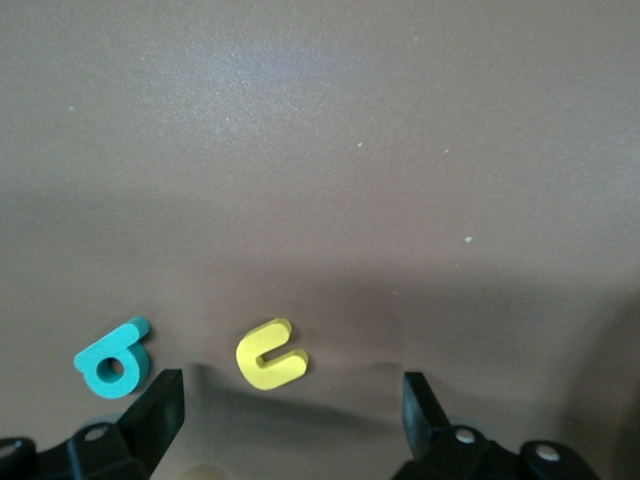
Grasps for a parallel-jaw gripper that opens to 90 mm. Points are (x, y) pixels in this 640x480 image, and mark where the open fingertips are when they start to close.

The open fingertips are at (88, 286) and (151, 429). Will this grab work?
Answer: Yes

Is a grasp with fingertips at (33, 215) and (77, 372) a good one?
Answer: No

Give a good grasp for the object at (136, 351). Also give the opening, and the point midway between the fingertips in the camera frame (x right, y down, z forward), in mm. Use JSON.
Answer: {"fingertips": [[94, 310], [158, 404]], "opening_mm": 47, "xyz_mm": [-81, 48, 159]}

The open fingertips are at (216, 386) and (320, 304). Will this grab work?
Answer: Yes

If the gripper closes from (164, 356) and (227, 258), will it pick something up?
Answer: No

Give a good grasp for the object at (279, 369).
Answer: [[223, 380], [321, 325]]

